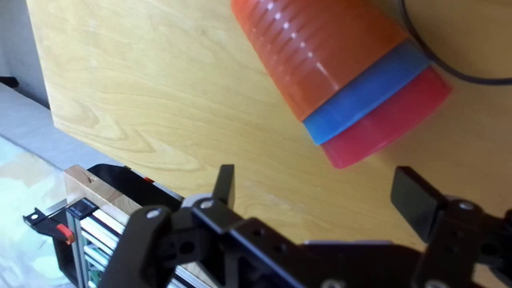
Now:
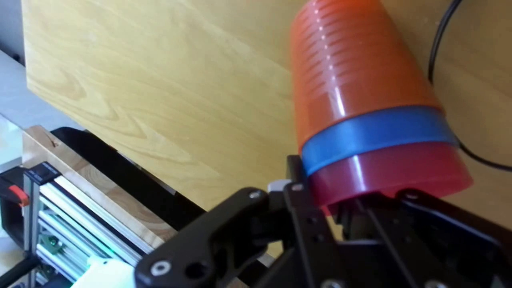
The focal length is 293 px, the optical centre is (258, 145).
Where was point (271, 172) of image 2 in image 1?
[274, 161]
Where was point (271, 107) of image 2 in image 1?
[259, 90]
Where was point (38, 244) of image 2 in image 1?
[89, 281]
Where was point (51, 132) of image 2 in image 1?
[88, 169]
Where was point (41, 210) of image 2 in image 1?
[85, 245]
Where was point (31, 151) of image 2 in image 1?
[73, 192]
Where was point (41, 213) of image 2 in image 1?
[85, 248]
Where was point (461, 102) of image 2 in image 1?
[459, 28]
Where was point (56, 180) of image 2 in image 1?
[94, 213]
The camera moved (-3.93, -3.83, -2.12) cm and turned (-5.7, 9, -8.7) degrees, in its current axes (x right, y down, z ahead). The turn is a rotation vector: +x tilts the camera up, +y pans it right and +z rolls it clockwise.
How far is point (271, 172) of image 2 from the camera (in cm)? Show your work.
Same point in image 1: (274, 161)
Lens distortion: small
Without the rotation = (274, 161) rotated by (5.7, -9, 8.7) degrees = (228, 131)
Shift in x = 228 - 271 = -43 px
Pixels from centre = 228 - 258 = -30 px
Depth = (focal length · move right - pixels from centre · move ahead) / shift = (293 · (-3.93) - (-30) · (-2.12)) / (-43) = (-1151.49 - 63.6) / (-43) = -1215.09 / (-43) = 28.3 cm
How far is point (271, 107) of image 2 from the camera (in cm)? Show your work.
Same point in image 1: (259, 90)
Lens distortion: small
Without the rotation = (259, 90) rotated by (5.7, -9, 8.7) degrees = (223, 56)
Shift in y = 56 - 107 = -51 px
Pixels from centre = 56 - 145 = -89 px
Depth = (focal length · move down - pixels from centre · move ahead) / shift = (293 · (-3.83) - (-89) · (-2.12)) / (-51) = (-1122.19 - 188.68) / (-51) = -1310.87 / (-51) = 25.7 cm
